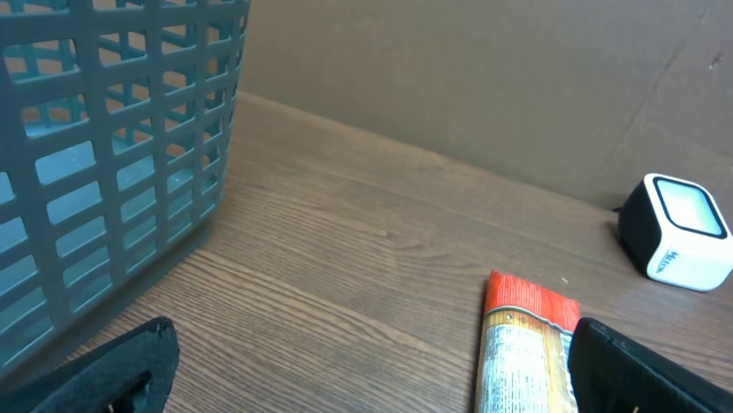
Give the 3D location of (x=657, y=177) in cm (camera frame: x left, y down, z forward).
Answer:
(-37.4, -3.9, 47.3)

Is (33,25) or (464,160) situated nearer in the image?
(33,25)

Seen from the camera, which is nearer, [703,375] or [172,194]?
[172,194]

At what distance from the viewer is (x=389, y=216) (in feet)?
1.442

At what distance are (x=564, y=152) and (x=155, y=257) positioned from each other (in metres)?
0.558

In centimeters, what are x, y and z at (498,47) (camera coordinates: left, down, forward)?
(-18.8, -22.9, 53.1)

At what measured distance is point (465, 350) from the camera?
30.3cm

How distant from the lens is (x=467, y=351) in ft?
0.992

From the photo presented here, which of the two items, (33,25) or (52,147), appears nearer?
(33,25)

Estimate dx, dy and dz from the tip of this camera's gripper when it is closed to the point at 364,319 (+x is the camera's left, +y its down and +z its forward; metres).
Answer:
(0.001, 0.059, 0.212)

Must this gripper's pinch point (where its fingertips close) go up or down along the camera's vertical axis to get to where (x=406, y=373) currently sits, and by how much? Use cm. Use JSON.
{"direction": "down", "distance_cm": 8.9}

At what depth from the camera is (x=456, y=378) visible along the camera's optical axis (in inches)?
11.03

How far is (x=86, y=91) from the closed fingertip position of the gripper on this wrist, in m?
0.160

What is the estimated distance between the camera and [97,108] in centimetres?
16.7

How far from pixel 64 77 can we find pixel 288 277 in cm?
21.9

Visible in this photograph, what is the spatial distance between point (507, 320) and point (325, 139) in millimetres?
387

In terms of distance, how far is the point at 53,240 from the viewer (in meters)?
0.174

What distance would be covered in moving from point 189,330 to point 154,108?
0.519ft

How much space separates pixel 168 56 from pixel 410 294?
0.260m

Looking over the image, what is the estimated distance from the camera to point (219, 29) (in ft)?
0.743

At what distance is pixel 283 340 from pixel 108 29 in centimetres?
21.7

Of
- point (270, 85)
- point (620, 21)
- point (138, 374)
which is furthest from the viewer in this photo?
point (270, 85)

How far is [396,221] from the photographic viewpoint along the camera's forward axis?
43.4 cm

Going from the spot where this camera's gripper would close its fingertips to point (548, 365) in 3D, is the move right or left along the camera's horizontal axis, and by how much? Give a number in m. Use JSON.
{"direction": "right", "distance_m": 0.130}

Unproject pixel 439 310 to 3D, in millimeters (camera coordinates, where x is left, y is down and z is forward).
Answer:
(-64, 92, 333)

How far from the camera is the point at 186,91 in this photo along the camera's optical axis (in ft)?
0.714

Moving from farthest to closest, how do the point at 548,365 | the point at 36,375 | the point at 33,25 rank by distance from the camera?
the point at 548,365 → the point at 36,375 → the point at 33,25
